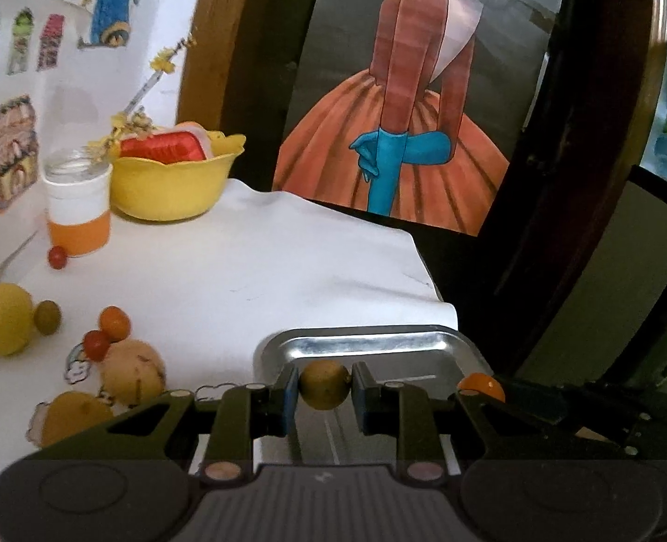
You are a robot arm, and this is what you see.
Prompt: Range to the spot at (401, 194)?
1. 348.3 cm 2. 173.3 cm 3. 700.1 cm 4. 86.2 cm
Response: 4.

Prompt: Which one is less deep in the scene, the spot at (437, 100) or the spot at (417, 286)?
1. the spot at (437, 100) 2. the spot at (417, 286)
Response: 2.

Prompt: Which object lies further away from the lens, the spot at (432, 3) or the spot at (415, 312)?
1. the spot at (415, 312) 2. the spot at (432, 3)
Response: 2.

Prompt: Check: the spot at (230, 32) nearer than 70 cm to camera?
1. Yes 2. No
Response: 1.

